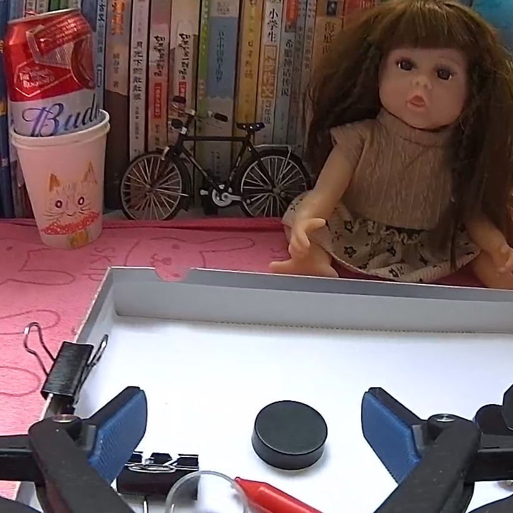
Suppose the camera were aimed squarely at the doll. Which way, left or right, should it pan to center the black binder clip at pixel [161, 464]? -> Left.
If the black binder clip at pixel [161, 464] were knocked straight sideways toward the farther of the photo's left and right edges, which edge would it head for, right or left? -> Right.
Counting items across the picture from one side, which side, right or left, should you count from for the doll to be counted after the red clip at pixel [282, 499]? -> Left.
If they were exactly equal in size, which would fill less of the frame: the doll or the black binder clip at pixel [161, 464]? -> The doll.
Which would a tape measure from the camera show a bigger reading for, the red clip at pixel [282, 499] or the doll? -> The doll.
